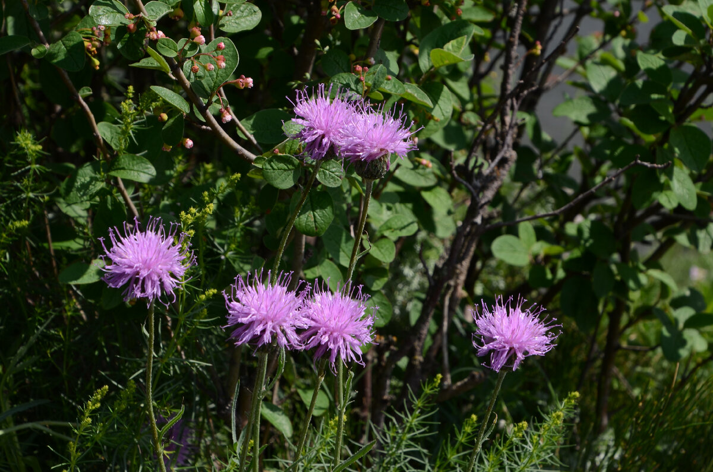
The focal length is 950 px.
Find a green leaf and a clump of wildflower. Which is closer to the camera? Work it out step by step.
Green leaf: pixel (444, 39), depth ≈ 65.6 cm
Clump of wildflower: pixel (147, 260), depth ≈ 45.8 cm
Compare the depths: 45.8 < 65.6
Answer: clump of wildflower
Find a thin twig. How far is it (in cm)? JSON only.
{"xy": [578, 198], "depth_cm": 67.2}
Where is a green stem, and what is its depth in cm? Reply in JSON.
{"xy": [295, 217], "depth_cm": 49.5}
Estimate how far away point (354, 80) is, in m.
0.590
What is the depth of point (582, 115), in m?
0.838
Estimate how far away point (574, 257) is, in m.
0.848
